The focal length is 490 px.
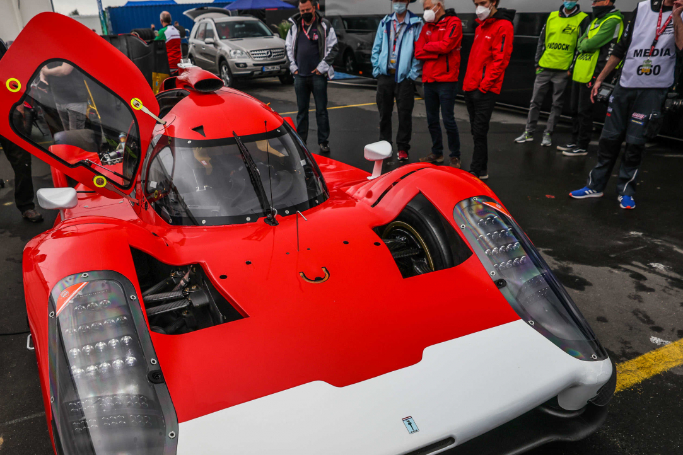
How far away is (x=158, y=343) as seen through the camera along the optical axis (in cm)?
167

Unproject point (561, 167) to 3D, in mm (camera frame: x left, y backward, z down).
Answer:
(-2765, -6549, -707)

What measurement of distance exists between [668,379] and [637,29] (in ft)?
10.7

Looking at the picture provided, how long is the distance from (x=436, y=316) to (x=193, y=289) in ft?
3.52

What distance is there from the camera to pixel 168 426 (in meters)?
1.42

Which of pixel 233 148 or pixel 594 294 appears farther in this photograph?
pixel 594 294

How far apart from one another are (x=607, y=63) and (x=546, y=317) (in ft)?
13.9

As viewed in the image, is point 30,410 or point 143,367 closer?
point 143,367

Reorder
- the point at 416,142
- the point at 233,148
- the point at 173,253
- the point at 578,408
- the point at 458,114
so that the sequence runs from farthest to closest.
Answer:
the point at 458,114 > the point at 416,142 > the point at 233,148 > the point at 173,253 > the point at 578,408

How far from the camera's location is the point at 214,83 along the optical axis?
3.07 metres

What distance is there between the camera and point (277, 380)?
5.28ft

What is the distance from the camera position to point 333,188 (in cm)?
318

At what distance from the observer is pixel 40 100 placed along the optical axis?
117 inches

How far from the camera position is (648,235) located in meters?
4.54

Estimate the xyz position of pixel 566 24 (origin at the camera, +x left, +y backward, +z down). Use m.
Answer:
(-2.86, -6.88, -2.56)

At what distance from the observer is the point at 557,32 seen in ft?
23.0

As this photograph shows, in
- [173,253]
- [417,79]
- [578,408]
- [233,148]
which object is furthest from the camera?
[417,79]

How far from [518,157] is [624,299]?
387 centimetres

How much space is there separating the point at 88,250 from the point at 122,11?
36.4 m

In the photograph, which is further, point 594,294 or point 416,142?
point 416,142

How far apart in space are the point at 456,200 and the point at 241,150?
46.1 inches

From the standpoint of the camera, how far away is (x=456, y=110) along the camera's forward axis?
10506mm

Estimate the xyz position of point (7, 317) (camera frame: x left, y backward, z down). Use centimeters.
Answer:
(239, -323, 65)
